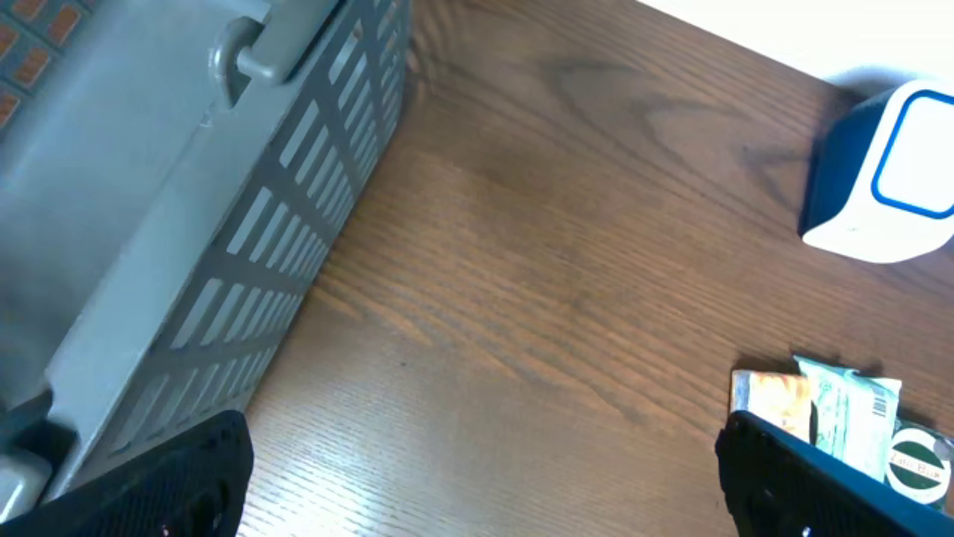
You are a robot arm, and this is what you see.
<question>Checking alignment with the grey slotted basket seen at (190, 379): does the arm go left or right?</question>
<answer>left</answer>
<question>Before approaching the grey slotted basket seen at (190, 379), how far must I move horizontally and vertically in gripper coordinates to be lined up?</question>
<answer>4.4 inches to the left, 1.9 inches down</answer>
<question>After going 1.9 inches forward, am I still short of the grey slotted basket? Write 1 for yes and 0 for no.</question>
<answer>1</answer>
